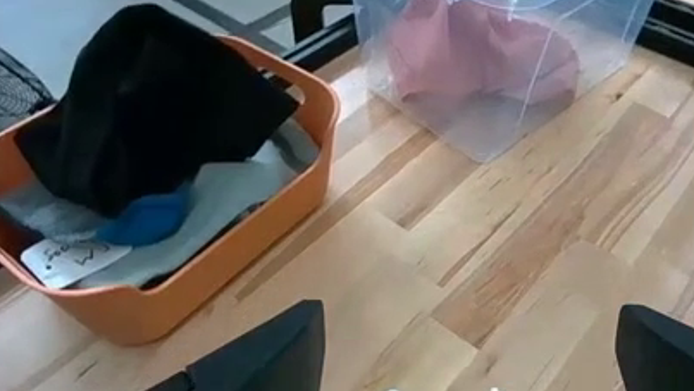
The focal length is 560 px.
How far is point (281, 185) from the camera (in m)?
0.355
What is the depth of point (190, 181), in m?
0.340
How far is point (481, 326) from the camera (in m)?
0.346
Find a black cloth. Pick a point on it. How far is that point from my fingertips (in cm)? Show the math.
Where the fingertips would meet: at (472, 338), depth: about 11.0 cm
Black cloth: at (159, 99), depth: about 33.0 cm
Ahead = object depth - fingertip depth = 33.0 - 11.0 = 22.0 cm
Right of the fingertips: about -16.6 cm
Down from the fingertips: about -10.3 cm
Straight-line distance = sqrt(ahead^2 + right^2 + down^2) = sqrt(22.0^2 + (-16.6)^2 + (-10.3)^2) = 29.4 cm
